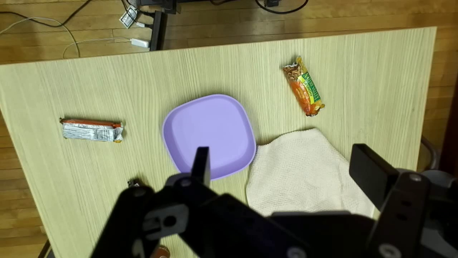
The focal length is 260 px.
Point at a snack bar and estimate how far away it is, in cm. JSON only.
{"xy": [305, 87], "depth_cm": 53.1}
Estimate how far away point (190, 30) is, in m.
1.184
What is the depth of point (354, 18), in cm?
121.0
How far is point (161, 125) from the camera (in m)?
0.566
